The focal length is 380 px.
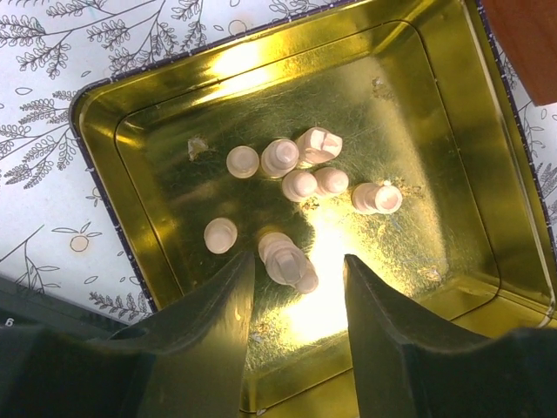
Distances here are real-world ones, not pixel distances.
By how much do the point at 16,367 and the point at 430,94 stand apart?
20.8 centimetres

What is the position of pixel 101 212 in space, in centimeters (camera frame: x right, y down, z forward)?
(-8.8, 0.2, 19.3)

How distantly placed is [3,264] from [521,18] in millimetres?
289

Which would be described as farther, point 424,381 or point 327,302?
point 327,302

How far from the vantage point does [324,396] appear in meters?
0.198

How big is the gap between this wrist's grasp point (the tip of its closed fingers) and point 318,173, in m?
0.059

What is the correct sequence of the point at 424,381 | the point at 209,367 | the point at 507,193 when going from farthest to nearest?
the point at 507,193 → the point at 209,367 → the point at 424,381

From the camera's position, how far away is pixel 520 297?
18.4 centimetres

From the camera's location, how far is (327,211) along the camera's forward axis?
0.200 metres

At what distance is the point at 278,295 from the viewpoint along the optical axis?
0.201 m

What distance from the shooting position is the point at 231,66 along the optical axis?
171 mm

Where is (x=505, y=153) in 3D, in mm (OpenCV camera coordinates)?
(104, -25, 164)

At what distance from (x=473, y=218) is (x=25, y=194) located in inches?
9.17

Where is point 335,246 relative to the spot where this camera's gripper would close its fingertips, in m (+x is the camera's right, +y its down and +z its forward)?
(0.022, 0.000, 0.053)

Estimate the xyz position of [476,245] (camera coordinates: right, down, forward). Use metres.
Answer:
(0.113, 0.021, 0.205)

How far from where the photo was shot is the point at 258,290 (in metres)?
0.200

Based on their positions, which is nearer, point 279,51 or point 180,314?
point 180,314

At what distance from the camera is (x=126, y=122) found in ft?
0.609

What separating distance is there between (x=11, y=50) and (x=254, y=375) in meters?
0.201

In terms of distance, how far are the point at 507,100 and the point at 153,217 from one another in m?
0.172

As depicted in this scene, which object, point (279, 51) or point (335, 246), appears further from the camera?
point (335, 246)

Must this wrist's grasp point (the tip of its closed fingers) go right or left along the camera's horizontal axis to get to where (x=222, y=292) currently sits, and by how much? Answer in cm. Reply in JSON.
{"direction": "left", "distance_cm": 2.4}

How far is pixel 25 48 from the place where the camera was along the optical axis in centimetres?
18.6

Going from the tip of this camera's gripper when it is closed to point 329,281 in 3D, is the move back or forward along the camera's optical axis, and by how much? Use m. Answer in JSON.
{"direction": "forward", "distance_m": 0.054}

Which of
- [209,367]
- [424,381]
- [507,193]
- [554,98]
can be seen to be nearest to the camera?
[424,381]

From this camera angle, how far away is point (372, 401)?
3.24 inches

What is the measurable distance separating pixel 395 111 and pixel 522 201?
7.8 centimetres
